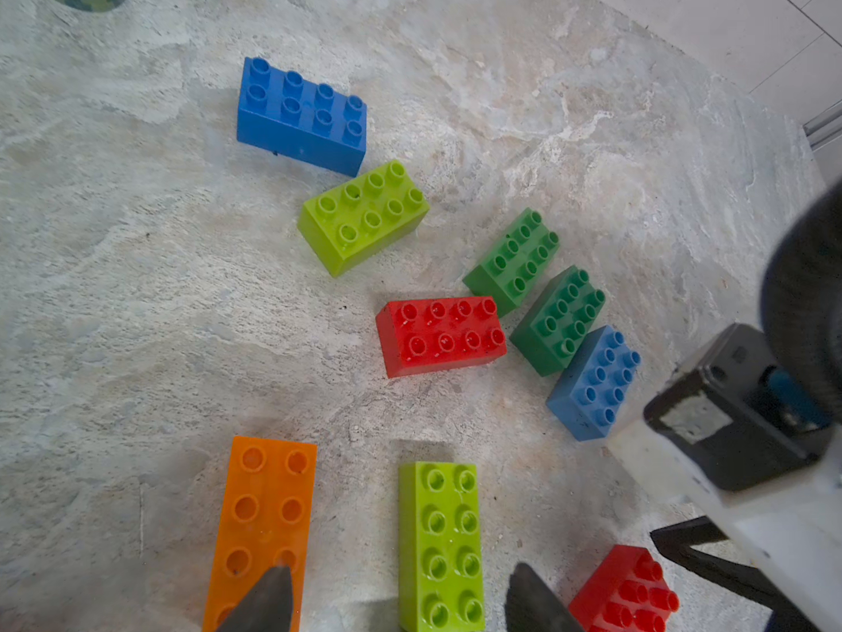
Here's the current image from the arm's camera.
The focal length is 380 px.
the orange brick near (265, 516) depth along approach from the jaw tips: 3.4 centimeters
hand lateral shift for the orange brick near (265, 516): Left: 4.7 centimeters
